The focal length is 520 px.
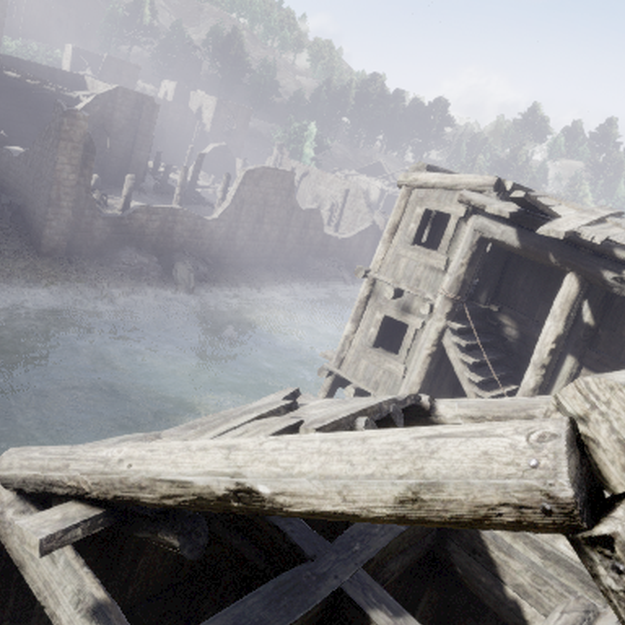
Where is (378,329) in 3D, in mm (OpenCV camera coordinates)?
(1619, 352, 13561)

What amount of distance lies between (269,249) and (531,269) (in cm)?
2503

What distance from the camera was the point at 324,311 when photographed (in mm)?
34737

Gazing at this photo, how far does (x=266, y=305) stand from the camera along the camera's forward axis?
31474mm

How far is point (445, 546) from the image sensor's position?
7440 mm

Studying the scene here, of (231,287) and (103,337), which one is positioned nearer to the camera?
(103,337)

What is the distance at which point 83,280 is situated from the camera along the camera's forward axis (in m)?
24.3

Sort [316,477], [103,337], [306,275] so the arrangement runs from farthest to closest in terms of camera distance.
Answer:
[306,275] > [103,337] > [316,477]

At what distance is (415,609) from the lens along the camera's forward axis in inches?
315

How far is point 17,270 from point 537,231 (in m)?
21.4

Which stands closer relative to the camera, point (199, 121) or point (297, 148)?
point (199, 121)

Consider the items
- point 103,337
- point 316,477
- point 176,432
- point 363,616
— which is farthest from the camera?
point 103,337

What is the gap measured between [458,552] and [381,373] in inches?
255

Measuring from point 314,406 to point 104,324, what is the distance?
17013mm

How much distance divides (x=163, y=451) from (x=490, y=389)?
381 inches

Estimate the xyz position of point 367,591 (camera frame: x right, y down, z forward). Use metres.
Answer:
(0.48, 2.59, 5.42)

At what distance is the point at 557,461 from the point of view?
7.19 ft

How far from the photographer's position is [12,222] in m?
25.3

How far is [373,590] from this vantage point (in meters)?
5.47

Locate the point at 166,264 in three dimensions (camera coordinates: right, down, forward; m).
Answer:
(-8.47, -2.85, 29.42)

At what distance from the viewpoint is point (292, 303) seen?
3337 centimetres

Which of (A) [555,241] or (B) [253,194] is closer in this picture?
(A) [555,241]

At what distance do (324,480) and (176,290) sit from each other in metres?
26.0
